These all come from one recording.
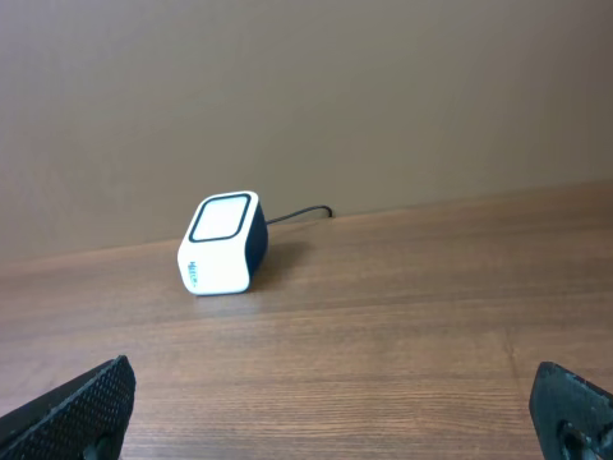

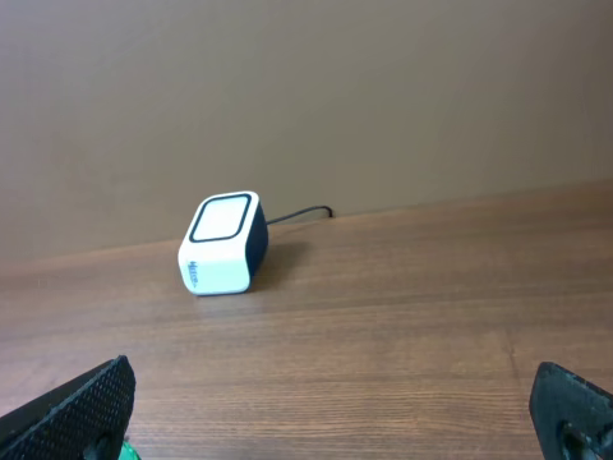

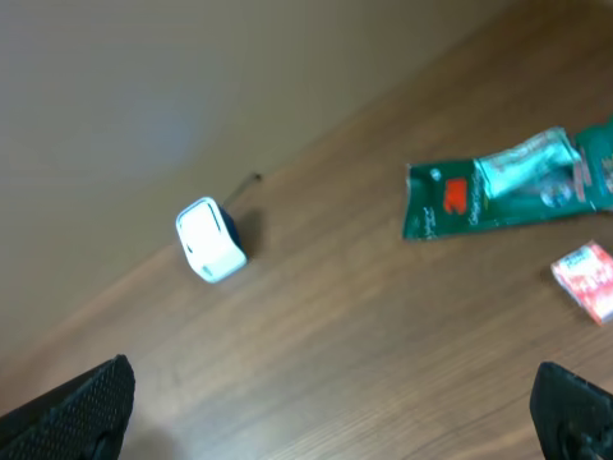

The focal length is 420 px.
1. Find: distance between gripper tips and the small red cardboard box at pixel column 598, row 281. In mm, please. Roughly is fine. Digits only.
437
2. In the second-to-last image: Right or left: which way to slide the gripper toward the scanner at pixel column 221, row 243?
left
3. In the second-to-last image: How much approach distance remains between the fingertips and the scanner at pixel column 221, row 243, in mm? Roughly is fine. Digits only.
369
